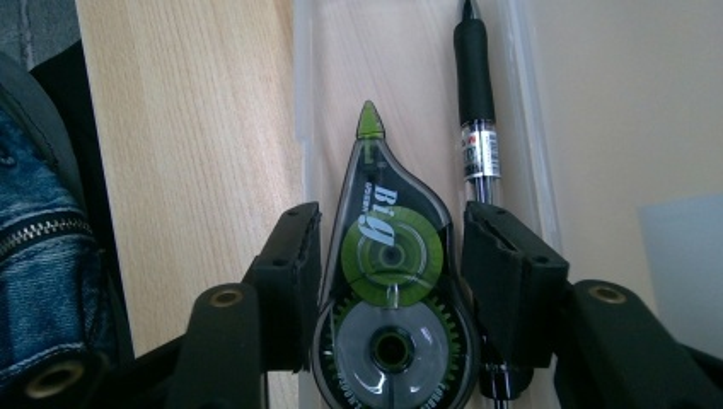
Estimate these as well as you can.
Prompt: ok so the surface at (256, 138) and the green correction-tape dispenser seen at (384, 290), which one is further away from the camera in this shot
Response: the surface at (256, 138)

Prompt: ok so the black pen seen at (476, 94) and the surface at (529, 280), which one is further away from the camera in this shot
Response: the black pen seen at (476, 94)

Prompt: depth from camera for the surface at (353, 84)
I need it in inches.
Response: approx. 5.5 in

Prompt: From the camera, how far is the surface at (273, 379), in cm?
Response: approx. 11.3 cm

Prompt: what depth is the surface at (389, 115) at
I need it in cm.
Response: approx. 13.6 cm

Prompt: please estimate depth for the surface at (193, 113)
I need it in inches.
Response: approx. 5.6 in

